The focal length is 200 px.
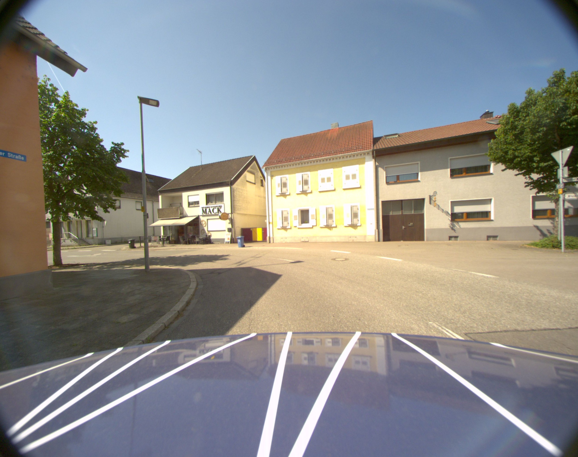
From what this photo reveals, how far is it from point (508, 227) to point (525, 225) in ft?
2.80

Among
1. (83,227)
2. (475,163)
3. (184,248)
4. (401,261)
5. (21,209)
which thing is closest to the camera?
(21,209)

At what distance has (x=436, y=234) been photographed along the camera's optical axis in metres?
14.4

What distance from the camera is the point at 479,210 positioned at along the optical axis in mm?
13647

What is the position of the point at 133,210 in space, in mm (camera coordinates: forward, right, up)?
(31323, -24247, 3139)

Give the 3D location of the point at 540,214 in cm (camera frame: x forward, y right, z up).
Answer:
(1269, 1569, 98)

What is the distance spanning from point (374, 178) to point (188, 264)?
558 inches

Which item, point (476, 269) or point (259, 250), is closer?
point (476, 269)

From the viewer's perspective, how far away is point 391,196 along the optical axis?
15.4 metres

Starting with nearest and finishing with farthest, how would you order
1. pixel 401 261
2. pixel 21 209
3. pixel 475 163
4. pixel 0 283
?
pixel 0 283
pixel 21 209
pixel 401 261
pixel 475 163

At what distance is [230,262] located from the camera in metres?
10.4

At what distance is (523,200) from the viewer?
1270 centimetres

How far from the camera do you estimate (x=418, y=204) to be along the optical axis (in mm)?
15146

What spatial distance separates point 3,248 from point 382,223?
58.6 feet

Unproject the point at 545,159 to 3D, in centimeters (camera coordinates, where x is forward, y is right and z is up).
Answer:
(947, 1190, 332)

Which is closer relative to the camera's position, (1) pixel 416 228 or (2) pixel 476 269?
(2) pixel 476 269

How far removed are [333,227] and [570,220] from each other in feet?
45.8

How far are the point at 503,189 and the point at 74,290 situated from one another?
2150 centimetres

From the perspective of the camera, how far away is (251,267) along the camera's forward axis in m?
8.89

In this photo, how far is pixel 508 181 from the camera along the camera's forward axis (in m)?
12.9

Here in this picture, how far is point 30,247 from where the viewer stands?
4.88 meters

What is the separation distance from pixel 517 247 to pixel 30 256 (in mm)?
19076

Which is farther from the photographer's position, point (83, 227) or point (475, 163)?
point (83, 227)
